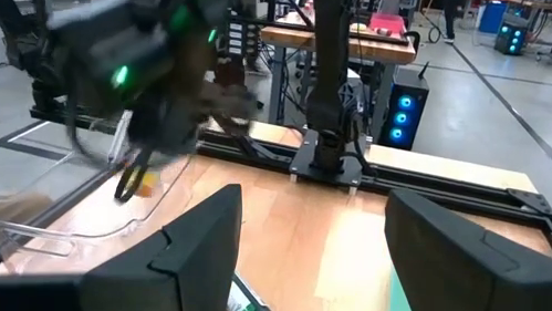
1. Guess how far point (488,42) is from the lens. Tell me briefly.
Relative to the camera, point (488,42) sits at a depth of 5.71 meters.
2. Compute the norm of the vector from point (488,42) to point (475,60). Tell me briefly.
Measured in 3D, the distance from point (488,42) to point (475,60) is 1.07 meters.
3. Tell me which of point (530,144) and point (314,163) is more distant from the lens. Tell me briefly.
Seen from the camera, of point (530,144) and point (314,163) the further one is point (530,144).
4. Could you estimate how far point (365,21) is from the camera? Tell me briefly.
Seen from the camera, point (365,21) lies at a depth of 2.14 meters.
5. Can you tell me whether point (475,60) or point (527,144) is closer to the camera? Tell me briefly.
For point (475,60) versus point (527,144), closer to the camera is point (527,144).
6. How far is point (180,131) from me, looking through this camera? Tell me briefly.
The camera is separated from point (180,131) by 0.32 meters.
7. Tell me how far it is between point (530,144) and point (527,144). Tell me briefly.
The straight-line distance between point (530,144) and point (527,144) is 0.03 meters.
